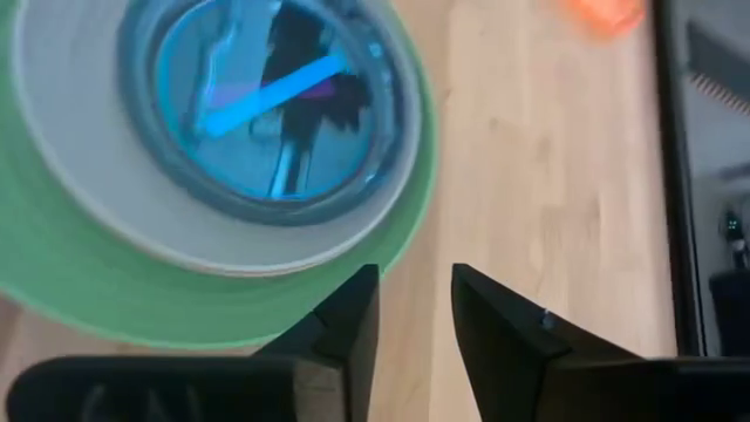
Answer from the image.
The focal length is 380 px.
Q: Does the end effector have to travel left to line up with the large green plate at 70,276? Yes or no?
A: yes
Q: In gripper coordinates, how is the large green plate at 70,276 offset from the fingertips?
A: left by 13.6 centimetres; down by 2.2 centimetres; forward by 3.9 centimetres
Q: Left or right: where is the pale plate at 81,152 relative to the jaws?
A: left
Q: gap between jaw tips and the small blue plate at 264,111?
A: 14.8 centimetres
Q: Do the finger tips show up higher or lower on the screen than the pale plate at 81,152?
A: lower
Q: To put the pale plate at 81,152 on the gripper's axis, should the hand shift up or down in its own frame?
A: up
